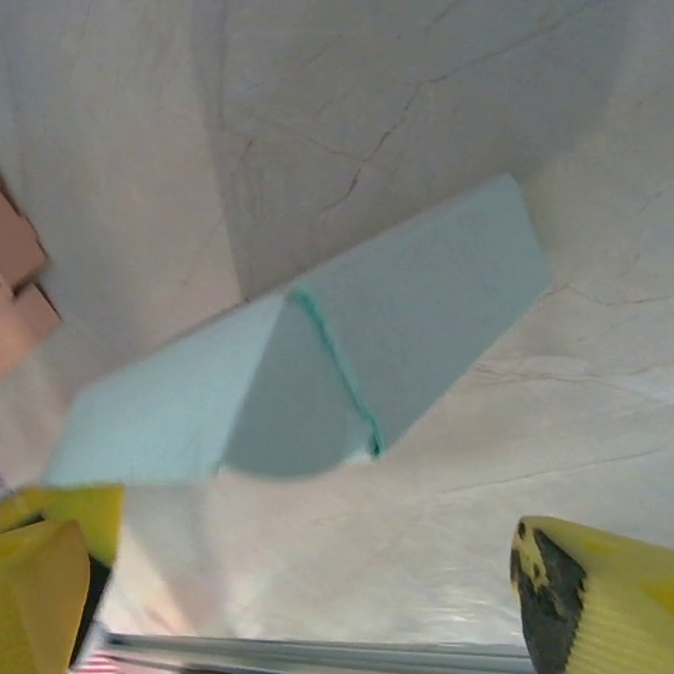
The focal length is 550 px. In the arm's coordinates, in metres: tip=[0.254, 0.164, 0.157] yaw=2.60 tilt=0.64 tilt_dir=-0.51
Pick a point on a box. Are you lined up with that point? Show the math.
Box: at (407, 323)
Where the gripper would land, going straight down: (401, 433)
Offset right in the image ≈ -0.008 m
Offset up in the image ≈ 0.016 m
Image right, in the arm's axes = (cos(yaw), sin(yaw)) = (cos(2.60), sin(2.60)) = (-0.857, 0.516)
Image up, in the arm's axes = (-sin(yaw), cos(yaw)) = (-0.516, -0.857)
Move = offset right * image right + offset up * image up = -0.008 * (-0.857, 0.516) + 0.016 * (-0.516, -0.857) = (-0.001, -0.018) m
New position = tip + move = (0.254, 0.164) + (-0.001, -0.018) = (0.253, 0.146) m
Distance to move = sqrt((-0.001)^2 + (-0.018)^2) = 0.018 m
Lined up (within 0.02 m)? 0.018 < 0.02, so yes
